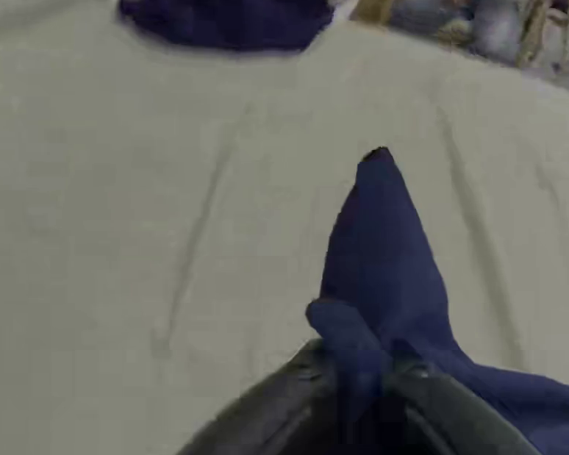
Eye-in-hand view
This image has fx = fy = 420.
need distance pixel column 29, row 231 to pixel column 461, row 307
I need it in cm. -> 39.1
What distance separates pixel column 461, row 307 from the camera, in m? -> 0.350
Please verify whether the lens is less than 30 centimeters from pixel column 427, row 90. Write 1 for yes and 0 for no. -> 0
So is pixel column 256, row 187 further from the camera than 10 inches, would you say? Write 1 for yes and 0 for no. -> 1
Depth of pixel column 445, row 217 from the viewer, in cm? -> 43.5
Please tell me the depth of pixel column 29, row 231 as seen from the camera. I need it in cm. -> 33.7
